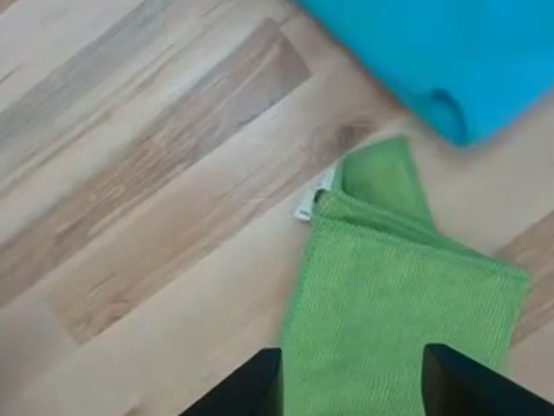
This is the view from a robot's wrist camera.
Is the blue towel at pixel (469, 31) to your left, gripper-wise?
no
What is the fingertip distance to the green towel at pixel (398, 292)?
Distance from the fingertips to the green towel at pixel (398, 292): 0.172 m.
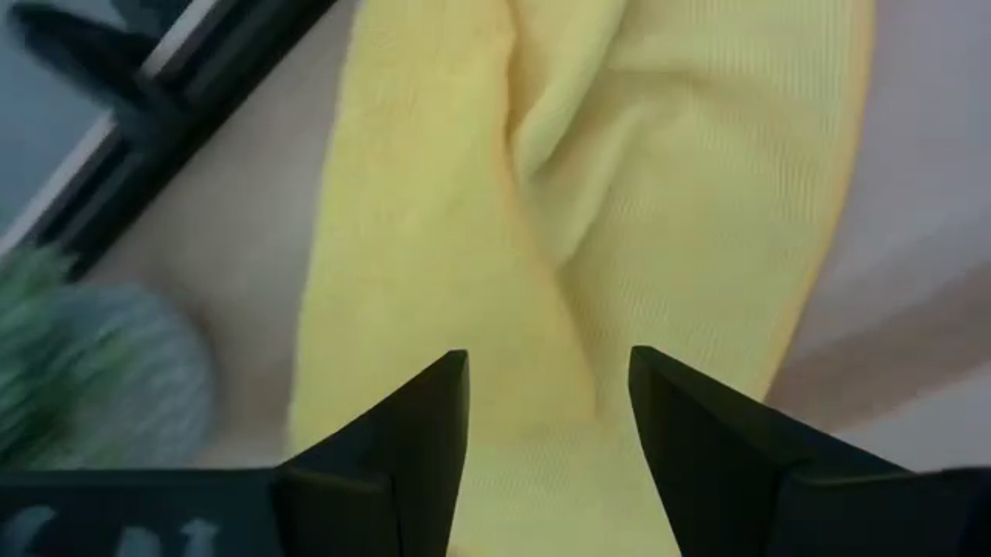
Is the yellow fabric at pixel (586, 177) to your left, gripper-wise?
no
